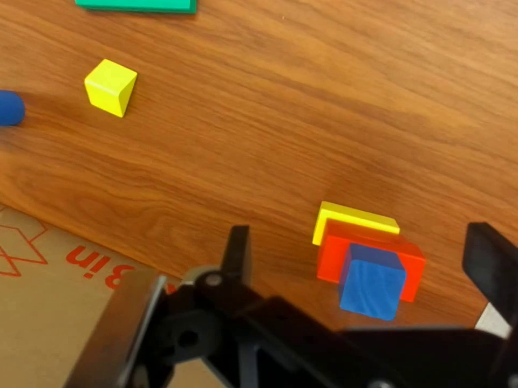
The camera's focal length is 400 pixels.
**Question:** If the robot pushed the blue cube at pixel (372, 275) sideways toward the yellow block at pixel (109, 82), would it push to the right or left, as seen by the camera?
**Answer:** left

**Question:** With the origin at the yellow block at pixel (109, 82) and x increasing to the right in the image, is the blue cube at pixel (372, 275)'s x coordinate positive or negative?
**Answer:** positive

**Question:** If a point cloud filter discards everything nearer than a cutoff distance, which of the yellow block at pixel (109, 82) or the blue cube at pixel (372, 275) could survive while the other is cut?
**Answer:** the yellow block

